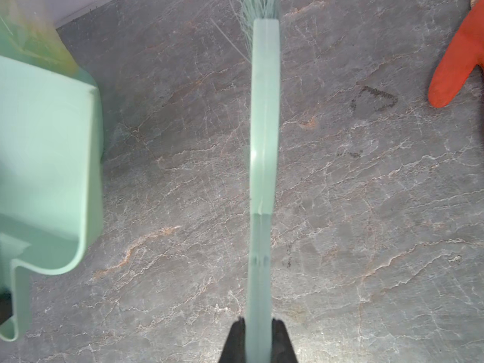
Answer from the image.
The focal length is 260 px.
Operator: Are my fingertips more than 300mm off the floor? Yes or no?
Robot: no
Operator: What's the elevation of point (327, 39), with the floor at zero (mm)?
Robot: about 0mm
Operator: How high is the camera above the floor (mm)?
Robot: about 313mm
